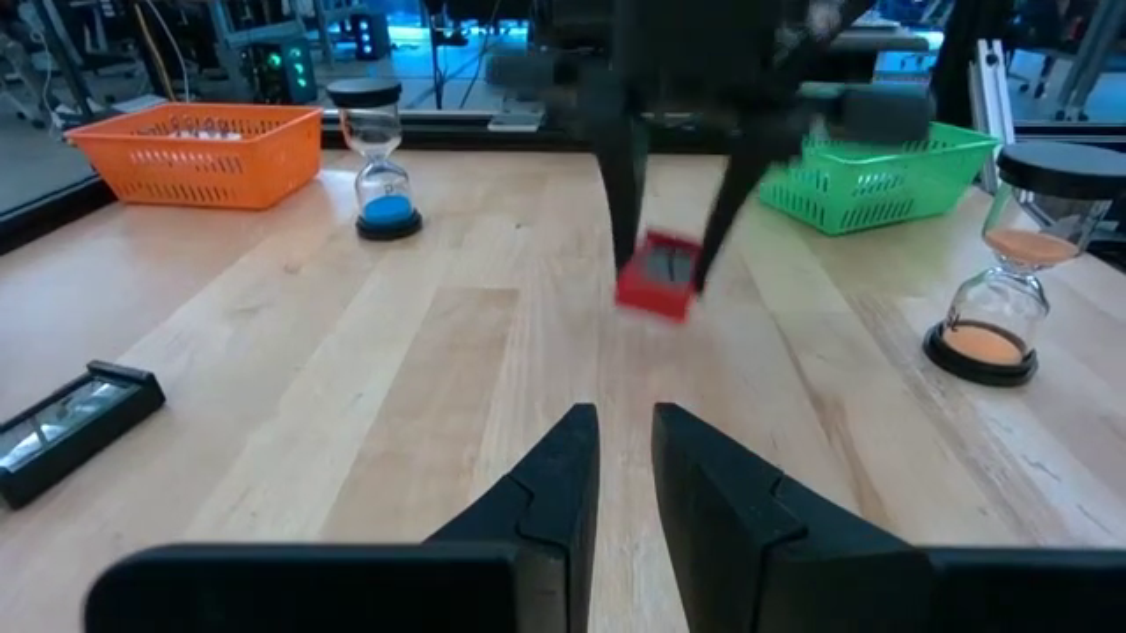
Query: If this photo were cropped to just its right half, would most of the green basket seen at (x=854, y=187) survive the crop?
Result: Yes
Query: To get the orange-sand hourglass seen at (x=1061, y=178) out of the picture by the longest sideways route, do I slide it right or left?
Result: Left
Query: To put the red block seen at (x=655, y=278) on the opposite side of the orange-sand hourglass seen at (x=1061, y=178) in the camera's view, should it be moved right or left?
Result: Right
